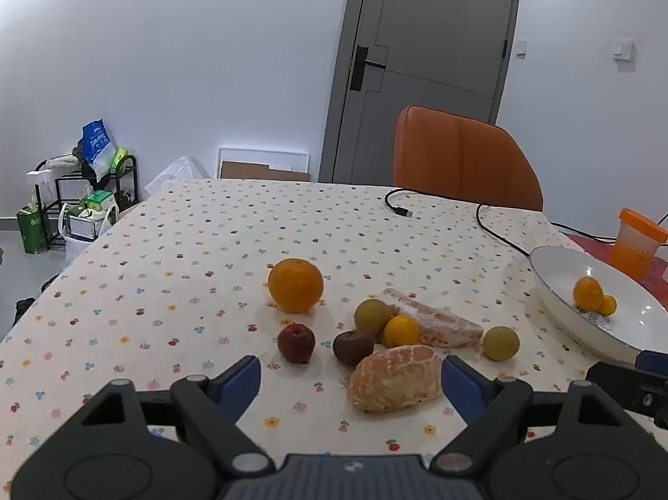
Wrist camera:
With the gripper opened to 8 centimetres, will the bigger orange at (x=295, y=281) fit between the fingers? Yes
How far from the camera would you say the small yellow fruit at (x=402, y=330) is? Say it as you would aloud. Twenty-three centimetres
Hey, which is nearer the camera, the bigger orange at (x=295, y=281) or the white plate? The bigger orange
